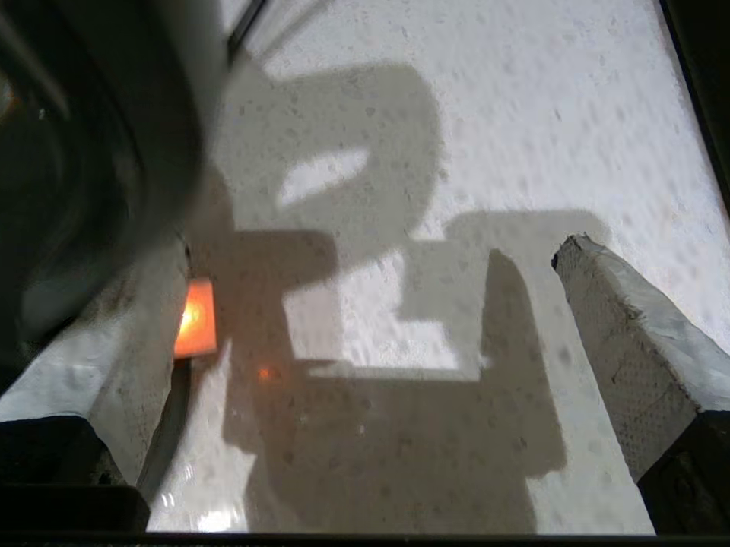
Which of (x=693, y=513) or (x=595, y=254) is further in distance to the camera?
(x=595, y=254)

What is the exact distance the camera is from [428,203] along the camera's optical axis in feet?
0.522

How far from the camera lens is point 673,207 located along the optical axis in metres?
0.153

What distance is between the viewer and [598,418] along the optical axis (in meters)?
0.137

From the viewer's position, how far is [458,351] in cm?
14.7

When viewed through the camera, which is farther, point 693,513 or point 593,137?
point 593,137

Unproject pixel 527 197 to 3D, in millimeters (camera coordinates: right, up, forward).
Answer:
(50, 24, 157)

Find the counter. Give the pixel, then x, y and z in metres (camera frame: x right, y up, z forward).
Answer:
(490, 114), at (0.042, 0.053, 0.169)

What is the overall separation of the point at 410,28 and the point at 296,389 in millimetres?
136

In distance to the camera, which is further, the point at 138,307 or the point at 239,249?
the point at 239,249

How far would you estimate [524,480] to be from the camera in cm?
13.4

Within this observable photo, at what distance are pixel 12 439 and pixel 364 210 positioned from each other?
0.377 feet

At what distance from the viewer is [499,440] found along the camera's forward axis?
0.454 ft

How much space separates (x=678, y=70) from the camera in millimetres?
169

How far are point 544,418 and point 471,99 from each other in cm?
10.6

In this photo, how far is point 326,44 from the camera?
18.4 cm

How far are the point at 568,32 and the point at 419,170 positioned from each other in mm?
75

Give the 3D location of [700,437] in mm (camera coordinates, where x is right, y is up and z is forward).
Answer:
(51, -25, 77)
